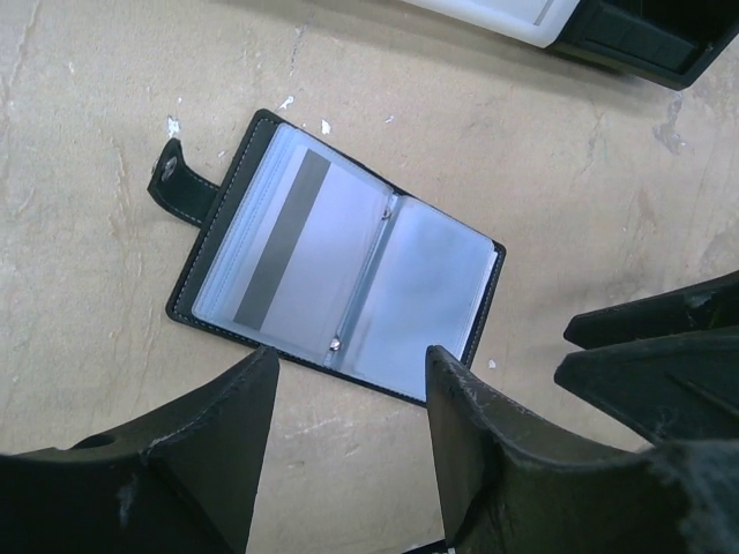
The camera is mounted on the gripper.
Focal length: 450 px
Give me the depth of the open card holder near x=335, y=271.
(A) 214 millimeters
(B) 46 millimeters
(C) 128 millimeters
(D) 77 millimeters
(A)
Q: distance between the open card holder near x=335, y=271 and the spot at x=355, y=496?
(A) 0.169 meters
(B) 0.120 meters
(B)
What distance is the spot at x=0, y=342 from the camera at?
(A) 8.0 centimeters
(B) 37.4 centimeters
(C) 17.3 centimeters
(C)
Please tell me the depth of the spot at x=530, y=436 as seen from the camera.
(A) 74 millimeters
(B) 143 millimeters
(A)
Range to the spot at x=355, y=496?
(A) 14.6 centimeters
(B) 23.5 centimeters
(B)
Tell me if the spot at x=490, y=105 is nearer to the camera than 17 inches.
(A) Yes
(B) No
(A)
